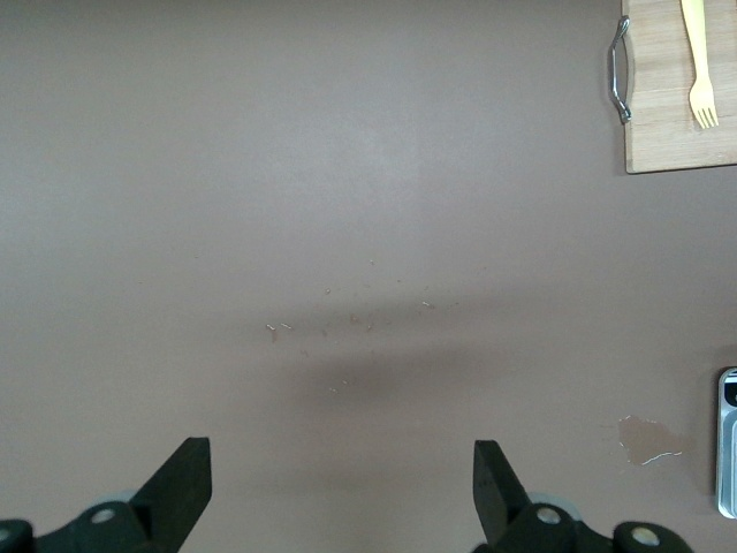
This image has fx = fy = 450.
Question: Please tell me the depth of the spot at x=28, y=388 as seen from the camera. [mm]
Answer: 601 mm

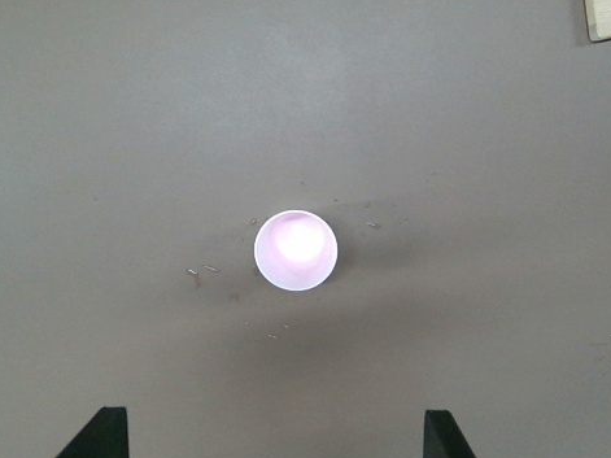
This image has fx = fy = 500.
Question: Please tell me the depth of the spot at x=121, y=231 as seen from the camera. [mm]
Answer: 554 mm

